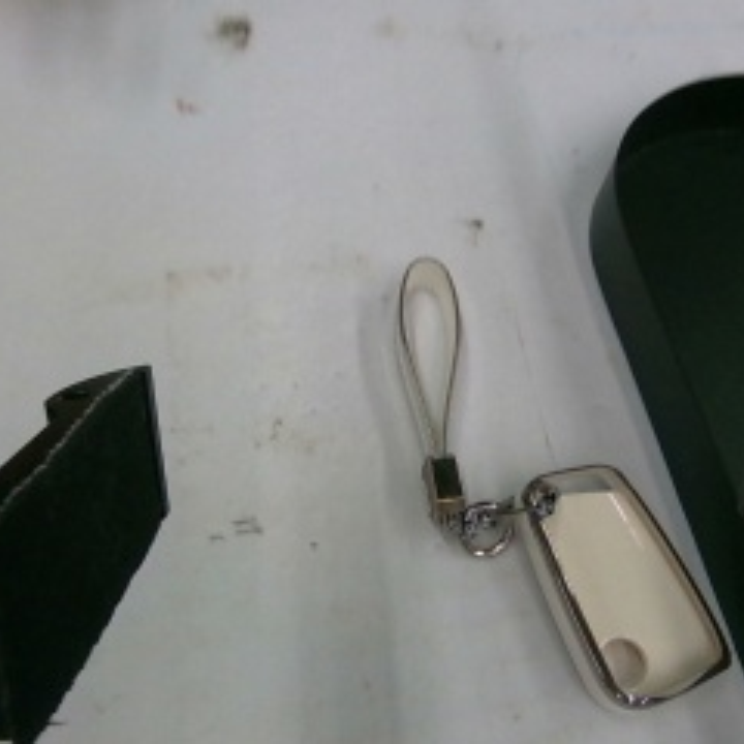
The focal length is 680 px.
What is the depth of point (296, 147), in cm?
29.0
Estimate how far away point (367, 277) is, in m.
0.256
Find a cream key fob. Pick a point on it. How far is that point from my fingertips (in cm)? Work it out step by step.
Where the fingertips would meet: at (433, 410), depth ~ 11.2 cm
Cream key fob: at (643, 640), depth ~ 18.4 cm
Forward = object depth - fingertip depth = 18.4 - 11.2 = 7.2 cm
Right of the fingertips ~ 6.3 cm
Down from the fingertips ~ 6.7 cm
Total distance = sqrt(forward**2 + right**2 + down**2) = sqrt(7.2**2 + 6.3**2 + 6.7**2) = 11.7 cm
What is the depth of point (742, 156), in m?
0.296
